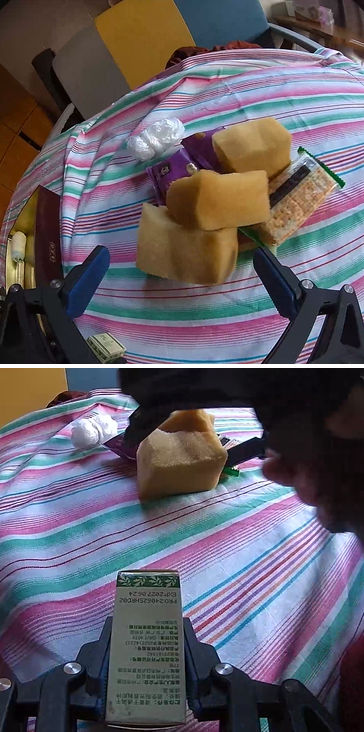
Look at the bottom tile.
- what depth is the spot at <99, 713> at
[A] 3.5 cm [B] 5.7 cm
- [B]
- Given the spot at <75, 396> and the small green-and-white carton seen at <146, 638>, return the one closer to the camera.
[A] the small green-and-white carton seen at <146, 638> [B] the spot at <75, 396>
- [A]
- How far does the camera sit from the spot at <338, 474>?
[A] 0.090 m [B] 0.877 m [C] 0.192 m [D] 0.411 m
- [A]
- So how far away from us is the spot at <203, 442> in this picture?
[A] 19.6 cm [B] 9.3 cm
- [A]
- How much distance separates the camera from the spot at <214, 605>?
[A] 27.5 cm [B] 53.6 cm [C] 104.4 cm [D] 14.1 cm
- [D]
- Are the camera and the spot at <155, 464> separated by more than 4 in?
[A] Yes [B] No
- [A]
